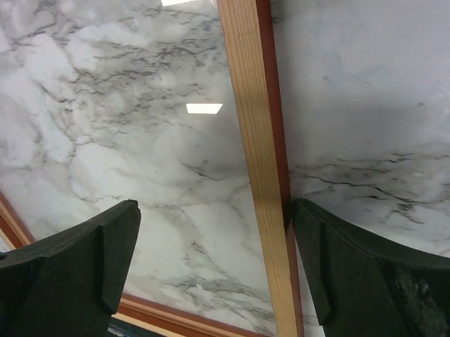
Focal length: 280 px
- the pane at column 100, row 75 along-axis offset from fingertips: 0.064 m.
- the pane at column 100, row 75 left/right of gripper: Left.
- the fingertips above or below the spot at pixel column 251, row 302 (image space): Above.
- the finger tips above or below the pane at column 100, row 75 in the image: Below.
